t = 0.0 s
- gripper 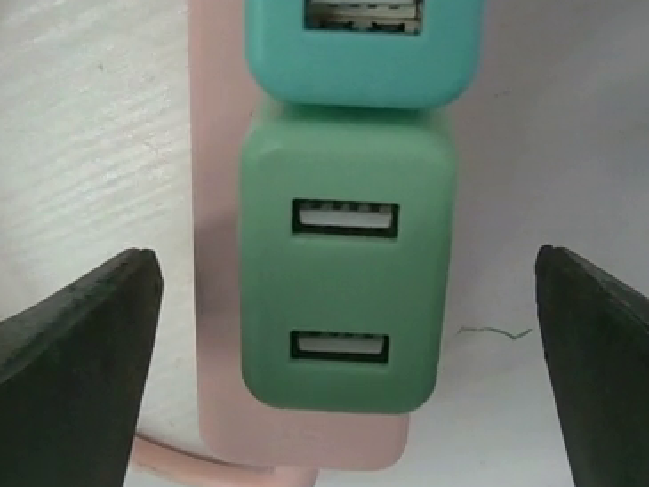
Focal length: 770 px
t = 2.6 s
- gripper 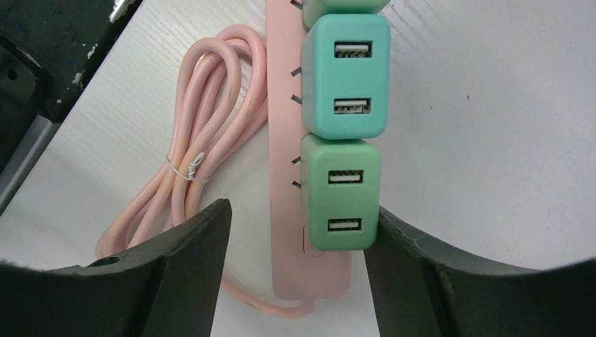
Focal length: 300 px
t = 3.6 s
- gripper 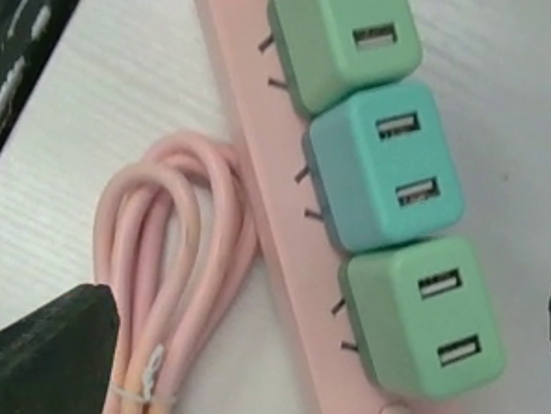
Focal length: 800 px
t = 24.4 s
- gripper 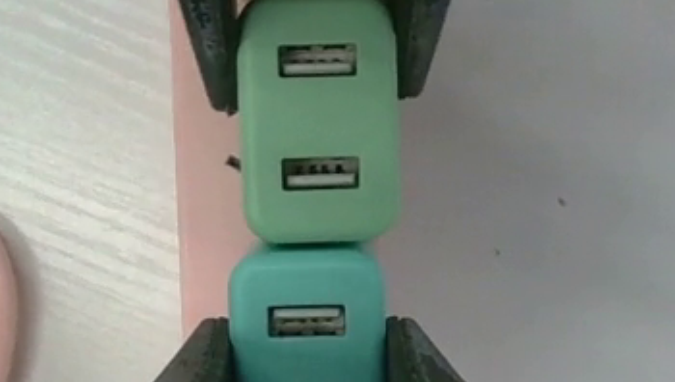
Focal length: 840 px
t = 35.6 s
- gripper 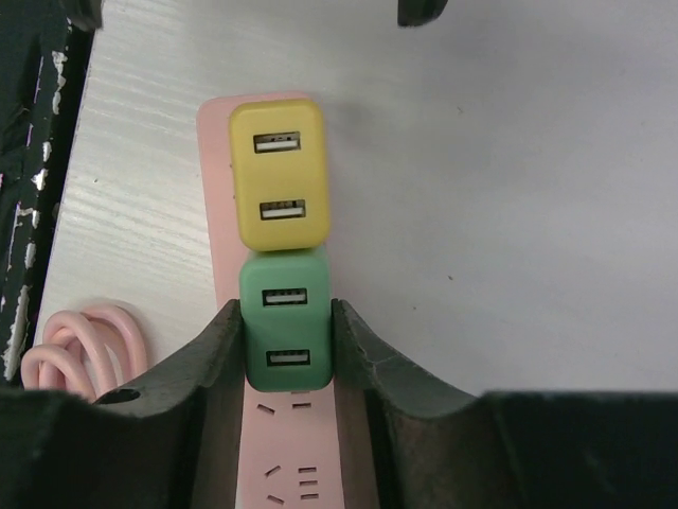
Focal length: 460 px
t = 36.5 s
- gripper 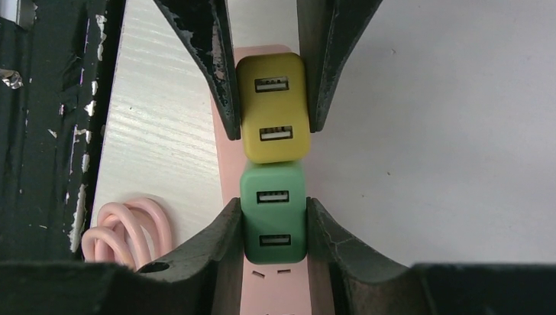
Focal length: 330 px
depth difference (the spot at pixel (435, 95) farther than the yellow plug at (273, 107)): 6.9 centimetres.
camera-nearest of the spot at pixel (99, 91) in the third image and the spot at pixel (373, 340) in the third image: The spot at pixel (373, 340) in the third image.
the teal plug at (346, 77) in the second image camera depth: 9.9 centimetres.
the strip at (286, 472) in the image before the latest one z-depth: 18.5 centimetres.
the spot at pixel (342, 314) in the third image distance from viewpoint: 24.5 centimetres.
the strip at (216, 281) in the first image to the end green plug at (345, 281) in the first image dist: 6.1 centimetres.
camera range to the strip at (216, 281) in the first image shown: 15.0 centimetres.
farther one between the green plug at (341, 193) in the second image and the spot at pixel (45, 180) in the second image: The spot at pixel (45, 180) in the second image.
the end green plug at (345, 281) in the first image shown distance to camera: 9.4 centimetres.
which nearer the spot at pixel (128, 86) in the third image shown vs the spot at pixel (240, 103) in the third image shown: The spot at pixel (240, 103) in the third image shown.
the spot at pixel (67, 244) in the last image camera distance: 21.1 centimetres.
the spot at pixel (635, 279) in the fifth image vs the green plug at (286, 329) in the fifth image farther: The spot at pixel (635, 279) in the fifth image.
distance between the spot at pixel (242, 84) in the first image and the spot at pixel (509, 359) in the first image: 9.7 centimetres.
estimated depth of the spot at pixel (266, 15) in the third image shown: 24.8 centimetres.
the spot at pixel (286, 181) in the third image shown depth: 24.5 centimetres.
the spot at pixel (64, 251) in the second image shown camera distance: 21.4 centimetres.
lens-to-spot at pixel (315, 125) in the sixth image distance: 12.8 centimetres.
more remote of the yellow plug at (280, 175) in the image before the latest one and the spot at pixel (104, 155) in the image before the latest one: The spot at pixel (104, 155) in the image before the latest one.
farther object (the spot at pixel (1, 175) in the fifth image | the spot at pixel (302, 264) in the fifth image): The spot at pixel (1, 175) in the fifth image.
